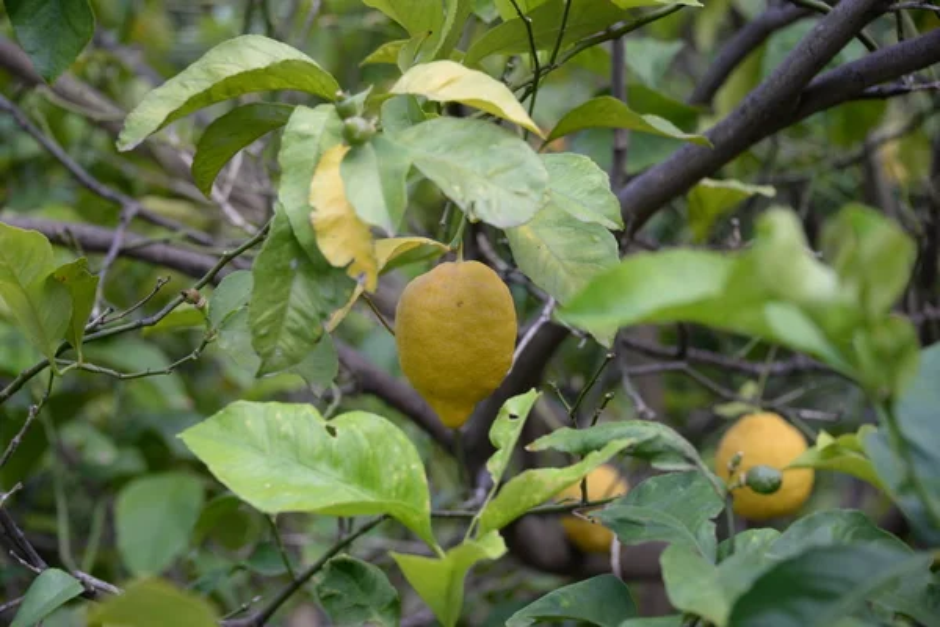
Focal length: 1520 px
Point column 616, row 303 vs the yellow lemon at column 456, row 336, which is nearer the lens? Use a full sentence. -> When point column 616, row 303 and the yellow lemon at column 456, row 336 are compared by distance to the camera, the closer is point column 616, row 303.
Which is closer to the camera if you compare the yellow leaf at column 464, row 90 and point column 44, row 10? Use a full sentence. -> Looking at the yellow leaf at column 464, row 90 and point column 44, row 10, what sits nearer the lens is the yellow leaf at column 464, row 90.
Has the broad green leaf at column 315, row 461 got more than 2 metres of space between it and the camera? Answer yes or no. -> No
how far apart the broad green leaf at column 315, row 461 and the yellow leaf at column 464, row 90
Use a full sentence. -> The Euclidean distance from the broad green leaf at column 315, row 461 to the yellow leaf at column 464, row 90 measures 0.203 metres.
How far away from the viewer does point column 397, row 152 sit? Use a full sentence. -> The camera sees point column 397, row 152 at a depth of 0.751 metres.
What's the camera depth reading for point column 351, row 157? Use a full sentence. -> The camera's distance to point column 351, row 157 comes out to 0.750 metres.
